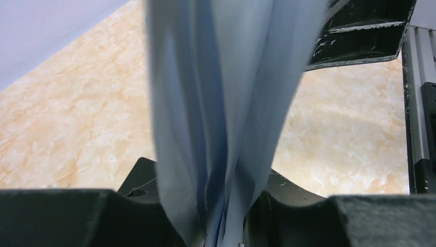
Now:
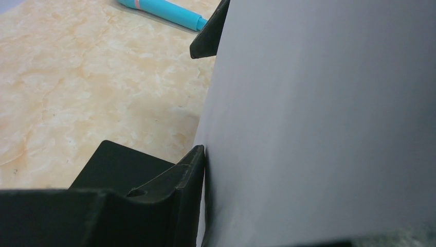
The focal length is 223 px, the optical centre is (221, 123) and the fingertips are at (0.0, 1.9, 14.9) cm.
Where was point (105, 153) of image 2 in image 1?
[141, 169]
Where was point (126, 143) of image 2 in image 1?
[159, 160]
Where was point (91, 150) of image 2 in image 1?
[129, 166]
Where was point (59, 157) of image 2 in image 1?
[103, 173]
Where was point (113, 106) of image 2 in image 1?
[148, 126]
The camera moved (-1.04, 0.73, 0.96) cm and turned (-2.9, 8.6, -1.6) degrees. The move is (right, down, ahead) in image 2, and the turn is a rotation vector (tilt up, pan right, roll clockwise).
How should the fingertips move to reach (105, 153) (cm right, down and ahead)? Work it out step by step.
Same point in image 1: (141, 169)
Lens distortion: small
Without the rotation = (141, 169) rotated by (2.9, -8.6, 1.6) degrees = (101, 157)
Disparity in x = 101 - 105 = -4 px, too small to triangulate
Depth ~ 29.7 cm
Right of the camera ~ -15.6 cm
Down from the camera ~ 4.0 cm
From the fingertips = (right, down, depth) - fingertips = (-15.6, 4.0, 29.7) - (0.0, 1.9, 14.9) = (-15.6, 2.1, 14.8) cm
Between the fingers? no
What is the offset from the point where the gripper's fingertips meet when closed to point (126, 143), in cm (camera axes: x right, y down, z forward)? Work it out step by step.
Same point in image 1: (159, 160)
Lens distortion: small
Without the rotation = (159, 160) rotated by (2.9, -8.6, 1.6) degrees = (121, 148)
Disparity in x = 121 - 126 = -5 px, too small to triangulate
Depth ~ 30.9 cm
Right of the camera = (x - centre x) * depth / focal length = (126 - 221) * 30.9 / 223 = -13.2 cm
Down from the camera = (y - centre y) * depth / focal length = (143 - 123) * 30.9 / 223 = 2.8 cm
From the fingertips = (right, down, depth) - fingertips = (-13.2, 2.8, 30.9) - (0.0, 1.9, 14.9) = (-13.2, 0.9, 16.0) cm
Between the fingers? no
